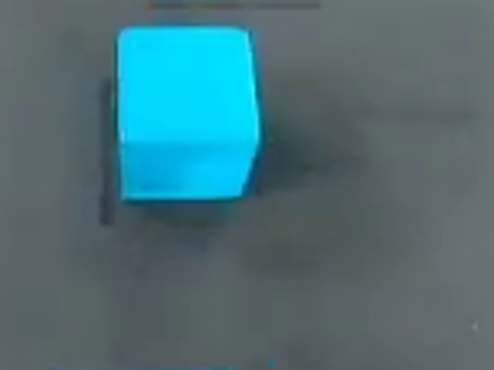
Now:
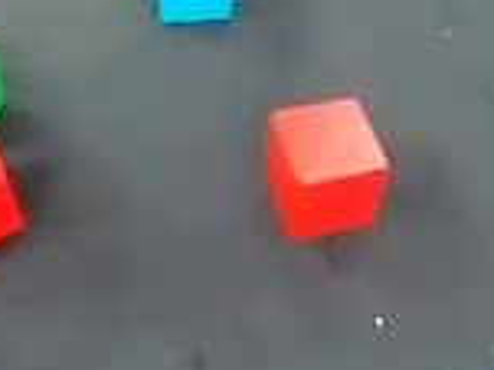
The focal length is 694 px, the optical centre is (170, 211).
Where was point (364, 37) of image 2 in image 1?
out of view
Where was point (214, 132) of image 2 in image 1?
out of view
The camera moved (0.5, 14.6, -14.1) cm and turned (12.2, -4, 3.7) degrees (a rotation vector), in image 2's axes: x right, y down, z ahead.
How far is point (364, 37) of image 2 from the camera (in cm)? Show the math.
Match in image 1: out of view, so can't triangulate
Depth ≈ 27.6 cm
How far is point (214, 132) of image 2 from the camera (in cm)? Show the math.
Match in image 1: out of view, so can't triangulate
Depth ≈ 24.9 cm
